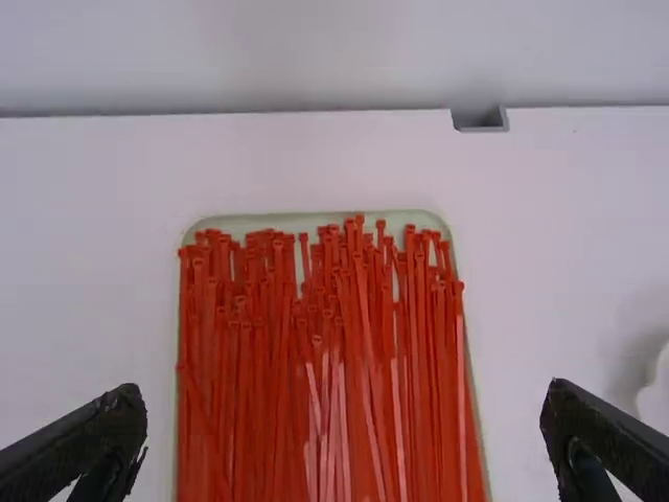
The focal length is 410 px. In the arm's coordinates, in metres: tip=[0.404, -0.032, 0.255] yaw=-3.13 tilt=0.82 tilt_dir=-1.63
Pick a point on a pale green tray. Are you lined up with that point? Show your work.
Pale green tray: pixel (314, 218)
Going straight down, the gripper lands at: (323, 408)
Gap right in the picture ~ -0.011 m
Gap up in the picture ~ 0.178 m
Picture right, in the arm's axes = (cos(yaw), sin(yaw)) = (cos(-3.13), sin(-3.13)) = (-1.000, -0.012)
Picture up, in the arm's axes = (-sin(yaw), cos(yaw)) = (0.012, -1.000)
Move = gap right * picture right + gap up * picture up = -0.011 * (-1.000, -0.012) + 0.178 * (0.012, -1.000) = (0.013, -0.178) m
Target = tip + move = (0.404, -0.032) + (0.013, -0.178) = (0.417, -0.210) m
Length of the move = sqrt(0.013**2 + (-0.178)**2) = 0.178 m
Lined up (within 0.02 m)? 0.178 >= 0.02, so no
